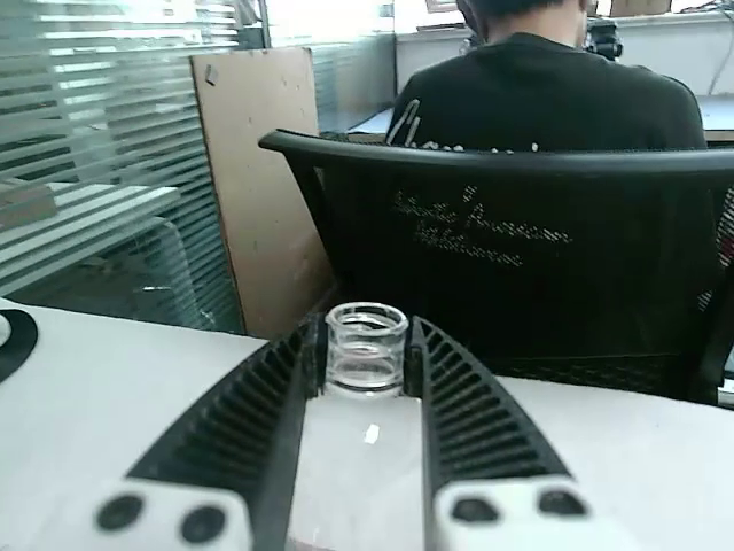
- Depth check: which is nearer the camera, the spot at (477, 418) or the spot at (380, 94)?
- The spot at (477, 418)
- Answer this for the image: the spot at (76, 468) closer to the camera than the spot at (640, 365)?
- Yes
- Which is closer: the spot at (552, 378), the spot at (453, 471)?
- The spot at (453, 471)
